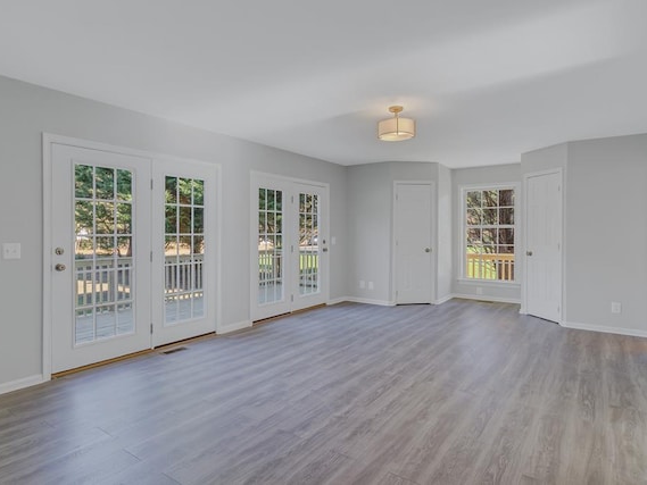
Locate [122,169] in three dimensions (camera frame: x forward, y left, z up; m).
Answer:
(3.82, 1.98, 0.71)

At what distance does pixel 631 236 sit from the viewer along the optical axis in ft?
16.2

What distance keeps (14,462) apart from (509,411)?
3065 mm

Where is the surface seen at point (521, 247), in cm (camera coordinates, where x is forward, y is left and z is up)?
(633, -311, -7)

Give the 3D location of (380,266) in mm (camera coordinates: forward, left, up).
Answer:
(6858, -975, -412)

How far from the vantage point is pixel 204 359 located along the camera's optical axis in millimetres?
3846

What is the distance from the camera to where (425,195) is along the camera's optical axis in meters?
6.86

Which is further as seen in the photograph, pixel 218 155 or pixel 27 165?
pixel 218 155

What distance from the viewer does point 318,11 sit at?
7.19 feet

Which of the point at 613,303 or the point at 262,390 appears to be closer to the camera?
the point at 262,390

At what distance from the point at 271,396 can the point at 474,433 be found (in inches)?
56.4

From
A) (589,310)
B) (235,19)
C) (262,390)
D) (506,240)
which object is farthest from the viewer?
(506,240)

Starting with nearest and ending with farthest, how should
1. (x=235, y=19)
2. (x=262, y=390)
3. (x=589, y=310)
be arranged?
(x=235, y=19) < (x=262, y=390) < (x=589, y=310)

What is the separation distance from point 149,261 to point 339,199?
12.3 feet

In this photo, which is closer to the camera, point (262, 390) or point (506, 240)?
point (262, 390)

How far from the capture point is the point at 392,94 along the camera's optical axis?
347 centimetres

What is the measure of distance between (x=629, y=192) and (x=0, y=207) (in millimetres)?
6549

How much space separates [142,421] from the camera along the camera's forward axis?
101 inches

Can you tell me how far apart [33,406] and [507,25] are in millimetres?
4011

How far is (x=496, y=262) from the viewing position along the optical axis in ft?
24.0

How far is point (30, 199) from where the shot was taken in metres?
3.17

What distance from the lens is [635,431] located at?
256cm

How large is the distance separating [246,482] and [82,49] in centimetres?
285
